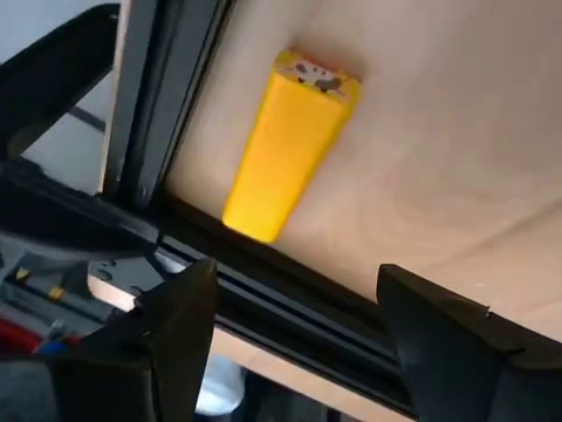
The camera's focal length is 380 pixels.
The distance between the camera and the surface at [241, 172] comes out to 13 cm.
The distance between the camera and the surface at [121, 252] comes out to 15 cm.
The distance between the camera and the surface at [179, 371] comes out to 7 cm.
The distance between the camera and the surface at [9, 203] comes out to 14 cm.
